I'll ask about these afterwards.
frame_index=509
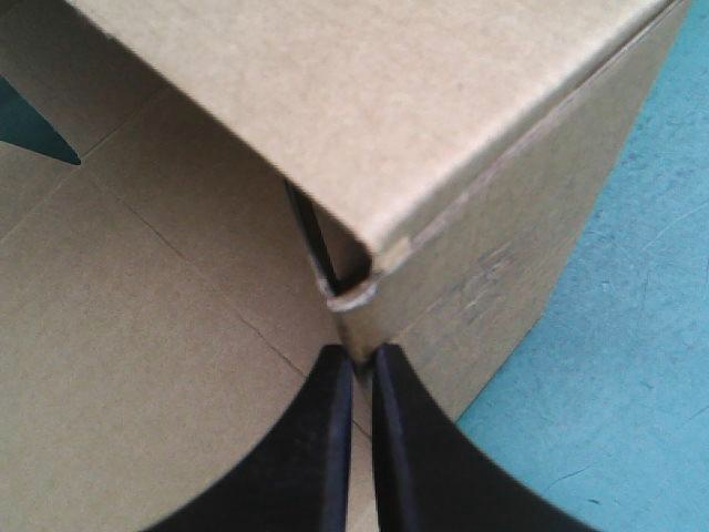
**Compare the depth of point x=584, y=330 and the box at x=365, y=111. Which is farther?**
Point x=584, y=330

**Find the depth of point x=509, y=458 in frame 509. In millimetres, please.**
244 millimetres

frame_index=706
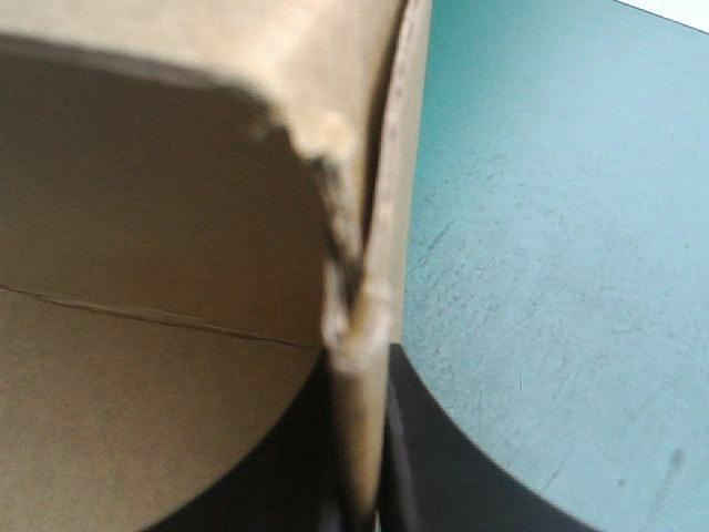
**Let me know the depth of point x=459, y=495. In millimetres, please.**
66 millimetres

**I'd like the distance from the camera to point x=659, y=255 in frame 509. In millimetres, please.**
268 millimetres

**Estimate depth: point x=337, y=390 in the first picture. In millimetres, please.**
97 millimetres

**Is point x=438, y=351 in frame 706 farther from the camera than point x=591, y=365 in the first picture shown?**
Yes

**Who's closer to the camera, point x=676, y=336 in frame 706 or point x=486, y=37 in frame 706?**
Point x=676, y=336 in frame 706

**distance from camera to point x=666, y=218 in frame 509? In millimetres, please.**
275 millimetres

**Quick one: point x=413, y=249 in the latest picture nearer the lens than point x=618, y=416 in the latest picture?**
No

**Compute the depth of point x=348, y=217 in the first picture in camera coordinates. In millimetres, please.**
78 millimetres

